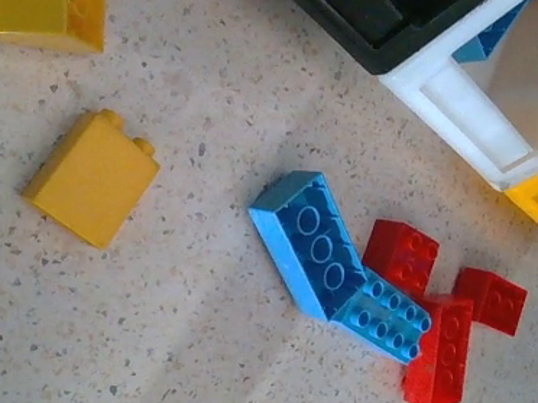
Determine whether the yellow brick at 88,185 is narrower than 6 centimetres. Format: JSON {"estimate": true}
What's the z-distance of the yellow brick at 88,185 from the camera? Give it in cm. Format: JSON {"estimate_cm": 19.5}
